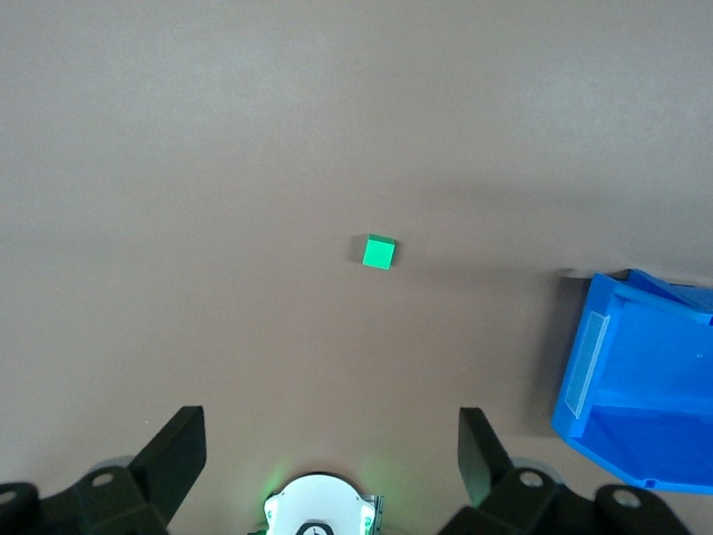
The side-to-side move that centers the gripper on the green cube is 3.6 centimeters to the right.
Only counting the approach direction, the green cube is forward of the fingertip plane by 40.4 centimeters.
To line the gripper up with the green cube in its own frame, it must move 6.1 centimeters up.
